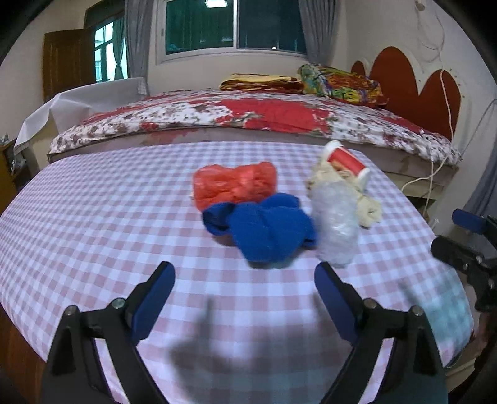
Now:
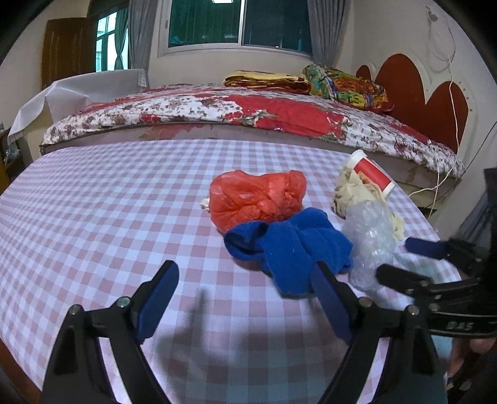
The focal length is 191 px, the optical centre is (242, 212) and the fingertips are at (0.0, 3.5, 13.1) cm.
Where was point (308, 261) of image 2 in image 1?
[265, 231]
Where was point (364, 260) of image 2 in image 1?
[325, 234]
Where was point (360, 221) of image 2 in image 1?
[320, 199]
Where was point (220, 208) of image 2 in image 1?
[200, 195]
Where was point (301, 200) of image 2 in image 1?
[274, 188]
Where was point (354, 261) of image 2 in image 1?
[318, 236]
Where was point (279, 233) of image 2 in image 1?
[243, 210]
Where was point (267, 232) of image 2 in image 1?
[234, 210]
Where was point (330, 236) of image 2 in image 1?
[289, 212]
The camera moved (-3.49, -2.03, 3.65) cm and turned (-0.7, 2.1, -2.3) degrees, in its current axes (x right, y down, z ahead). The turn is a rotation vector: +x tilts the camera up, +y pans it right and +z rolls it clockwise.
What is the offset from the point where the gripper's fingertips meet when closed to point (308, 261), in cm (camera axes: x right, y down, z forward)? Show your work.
Same point in image 1: (265, 231)
Lens distortion: too large to triangulate
Estimated depth ~ 13.0 cm
Right of the camera ~ 4.8 cm
Down from the camera ~ 3.6 cm
Offset = (right, down, depth) - fingertips = (4.8, 3.6, 13.0) - (0.0, 3.5, 13.1) = (4.8, 0.1, -0.1) cm
If I closed now, would that point be between the fingertips? maybe
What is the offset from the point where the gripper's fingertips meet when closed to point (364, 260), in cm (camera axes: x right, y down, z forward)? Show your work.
Same point in image 1: (325, 234)
Lens distortion: too large to triangulate
Estimated depth ~ 13.8 cm
Right of the camera ~ 10.6 cm
Down from the camera ~ 4.2 cm
Offset = (right, down, depth) - fingertips = (10.6, 4.2, 13.8) - (0.0, 3.5, 13.1) = (10.6, 0.7, 0.7) cm
If I closed now, would that point be between the fingertips? no
